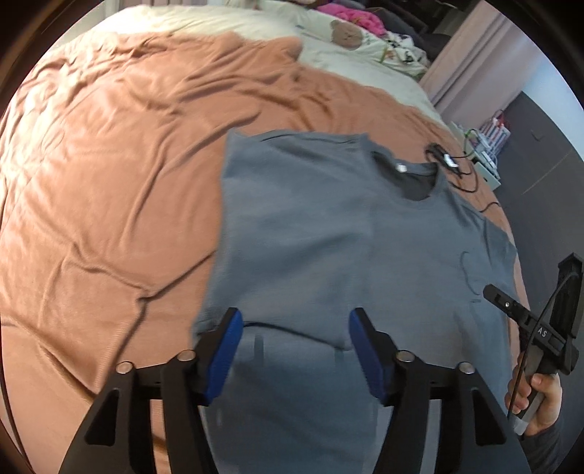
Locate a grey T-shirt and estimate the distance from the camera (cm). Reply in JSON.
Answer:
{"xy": [328, 237], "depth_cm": 21.9}

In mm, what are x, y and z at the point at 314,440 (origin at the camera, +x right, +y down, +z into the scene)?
(17, 155, 137)

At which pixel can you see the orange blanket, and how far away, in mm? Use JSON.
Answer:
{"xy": [109, 182], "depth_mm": 179}

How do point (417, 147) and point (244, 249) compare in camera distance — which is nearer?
point (244, 249)

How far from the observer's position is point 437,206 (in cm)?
33.1

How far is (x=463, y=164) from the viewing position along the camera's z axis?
48.9 cm

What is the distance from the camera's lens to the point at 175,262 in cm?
17.6

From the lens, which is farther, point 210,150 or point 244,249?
point 210,150

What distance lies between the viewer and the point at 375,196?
273 millimetres

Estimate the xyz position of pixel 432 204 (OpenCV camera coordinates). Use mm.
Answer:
(239, -84, 327)

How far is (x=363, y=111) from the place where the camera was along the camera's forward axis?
0.362 metres

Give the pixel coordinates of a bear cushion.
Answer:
(345,35)

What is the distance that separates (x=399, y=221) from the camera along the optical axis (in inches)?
10.80

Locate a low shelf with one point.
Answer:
(488, 175)

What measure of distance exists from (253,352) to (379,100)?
0.615m

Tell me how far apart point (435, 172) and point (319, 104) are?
0.251 metres

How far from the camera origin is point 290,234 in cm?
20.7

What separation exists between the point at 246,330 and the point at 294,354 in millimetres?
41

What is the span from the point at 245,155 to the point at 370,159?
0.599 feet

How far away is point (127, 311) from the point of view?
0.464ft

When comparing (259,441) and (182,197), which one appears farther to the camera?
(182,197)
